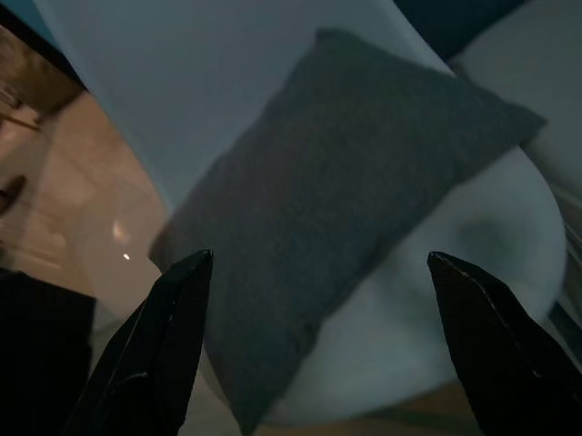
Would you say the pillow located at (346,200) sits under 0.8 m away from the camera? yes
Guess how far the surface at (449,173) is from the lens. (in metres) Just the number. 0.34
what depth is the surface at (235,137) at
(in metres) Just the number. 0.47
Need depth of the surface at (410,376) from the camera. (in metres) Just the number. 0.33
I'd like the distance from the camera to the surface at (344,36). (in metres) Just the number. 0.45
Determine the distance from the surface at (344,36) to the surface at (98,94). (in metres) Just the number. 0.32
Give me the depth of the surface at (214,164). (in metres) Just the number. 0.48
